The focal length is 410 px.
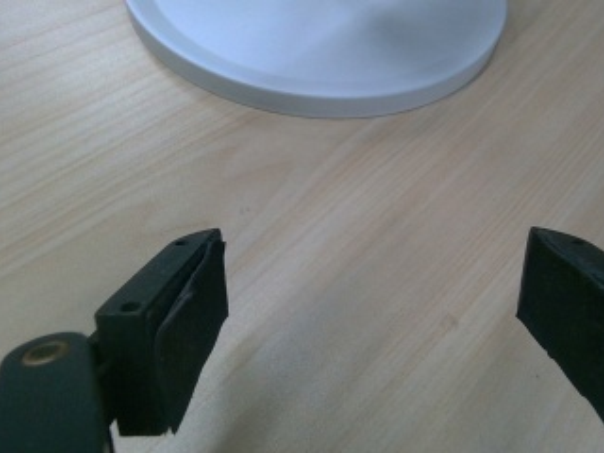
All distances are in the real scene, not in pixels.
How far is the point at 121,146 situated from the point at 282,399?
4.66 inches

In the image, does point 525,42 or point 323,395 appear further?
point 525,42

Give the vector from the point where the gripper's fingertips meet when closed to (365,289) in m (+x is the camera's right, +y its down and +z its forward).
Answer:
(0.004, 0.015, 0.033)

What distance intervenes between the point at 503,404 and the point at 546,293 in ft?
0.210

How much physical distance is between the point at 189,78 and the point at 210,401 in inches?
5.45

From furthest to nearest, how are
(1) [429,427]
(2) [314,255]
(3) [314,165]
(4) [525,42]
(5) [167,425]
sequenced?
(4) [525,42] > (3) [314,165] > (2) [314,255] > (1) [429,427] > (5) [167,425]

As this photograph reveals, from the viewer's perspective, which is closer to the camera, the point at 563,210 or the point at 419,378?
the point at 419,378

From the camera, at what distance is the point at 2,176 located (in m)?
0.164

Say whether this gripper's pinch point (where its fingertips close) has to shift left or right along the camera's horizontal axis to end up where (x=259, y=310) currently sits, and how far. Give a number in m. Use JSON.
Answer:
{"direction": "left", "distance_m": 0.033}

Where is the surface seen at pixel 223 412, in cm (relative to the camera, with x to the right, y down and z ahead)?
(-2.3, 5.6, 12.5)

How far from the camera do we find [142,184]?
164 millimetres

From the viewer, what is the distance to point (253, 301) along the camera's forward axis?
0.466ft

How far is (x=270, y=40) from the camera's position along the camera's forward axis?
0.642 ft

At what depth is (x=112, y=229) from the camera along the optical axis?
0.506 ft

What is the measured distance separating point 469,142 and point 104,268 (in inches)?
6.18

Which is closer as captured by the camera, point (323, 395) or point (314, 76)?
point (323, 395)

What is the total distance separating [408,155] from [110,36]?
155 mm

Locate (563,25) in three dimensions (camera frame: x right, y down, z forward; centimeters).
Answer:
(15.5, -11.9, 22.9)

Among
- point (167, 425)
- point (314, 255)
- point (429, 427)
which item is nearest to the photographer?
point (167, 425)

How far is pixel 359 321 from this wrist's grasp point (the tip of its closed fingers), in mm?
37

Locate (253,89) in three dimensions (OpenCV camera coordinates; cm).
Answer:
(-2.0, -5.9, 17.9)

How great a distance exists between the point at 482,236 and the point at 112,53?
18.7cm

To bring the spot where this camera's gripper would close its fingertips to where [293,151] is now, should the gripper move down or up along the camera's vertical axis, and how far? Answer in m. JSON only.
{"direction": "up", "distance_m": 0.039}

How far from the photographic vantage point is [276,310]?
140 millimetres

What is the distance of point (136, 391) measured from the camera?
0.223 feet

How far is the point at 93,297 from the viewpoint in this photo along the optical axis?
141 millimetres

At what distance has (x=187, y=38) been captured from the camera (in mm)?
193
